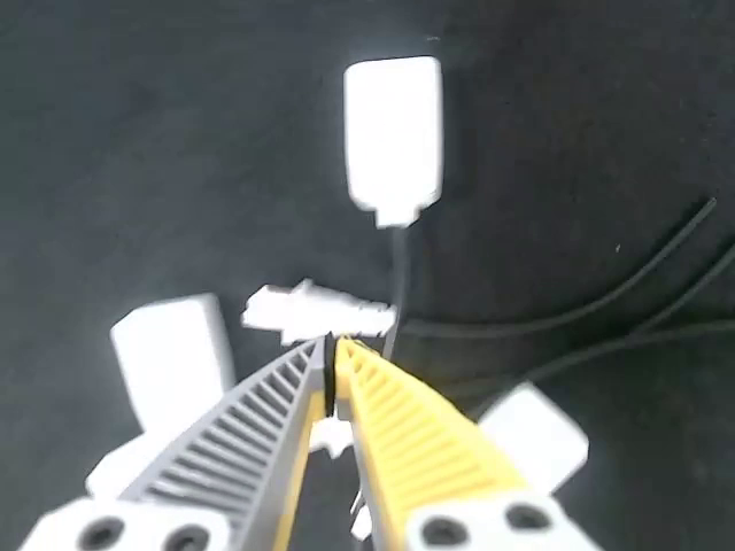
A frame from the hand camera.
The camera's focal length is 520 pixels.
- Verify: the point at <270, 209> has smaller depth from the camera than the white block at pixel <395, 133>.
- no
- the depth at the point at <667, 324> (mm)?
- 191 mm
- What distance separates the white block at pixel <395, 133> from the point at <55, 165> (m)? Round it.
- 0.14 m
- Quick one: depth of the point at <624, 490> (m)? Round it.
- 0.20 m
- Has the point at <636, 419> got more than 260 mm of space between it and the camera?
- no
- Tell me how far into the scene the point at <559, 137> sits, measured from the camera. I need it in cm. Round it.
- 19 cm
